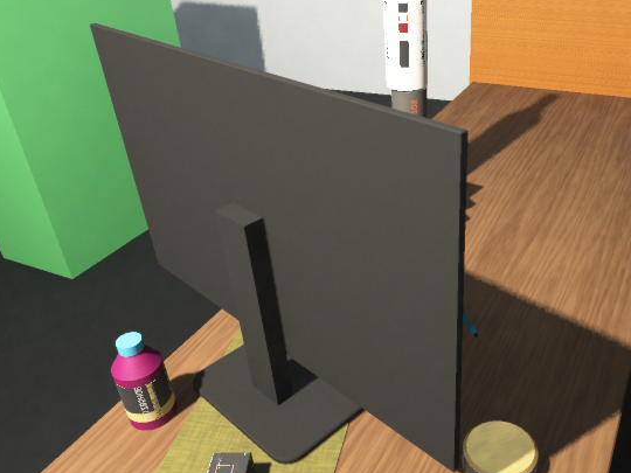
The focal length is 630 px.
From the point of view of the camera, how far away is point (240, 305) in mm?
776

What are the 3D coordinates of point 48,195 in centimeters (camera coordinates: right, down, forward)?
(-94.6, -14.4, 236.8)

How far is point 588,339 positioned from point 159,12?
2293 millimetres

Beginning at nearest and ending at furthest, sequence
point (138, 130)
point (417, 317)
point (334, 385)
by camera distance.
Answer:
point (417, 317), point (334, 385), point (138, 130)

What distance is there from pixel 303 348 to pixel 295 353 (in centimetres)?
2.7

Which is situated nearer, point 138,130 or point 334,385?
point 334,385

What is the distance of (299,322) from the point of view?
2.410ft

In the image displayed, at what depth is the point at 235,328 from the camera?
98.6 cm

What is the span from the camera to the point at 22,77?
7.225ft

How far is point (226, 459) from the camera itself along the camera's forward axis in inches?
28.35

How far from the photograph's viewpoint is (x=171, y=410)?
0.84 meters

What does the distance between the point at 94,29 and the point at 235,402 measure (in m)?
0.51

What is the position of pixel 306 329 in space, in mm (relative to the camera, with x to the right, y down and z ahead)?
(-9, 109, 728)

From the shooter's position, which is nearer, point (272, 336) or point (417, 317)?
point (417, 317)

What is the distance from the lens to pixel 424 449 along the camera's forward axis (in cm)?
63.8

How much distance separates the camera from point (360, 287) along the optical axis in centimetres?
60.6

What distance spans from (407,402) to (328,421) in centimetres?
18.7
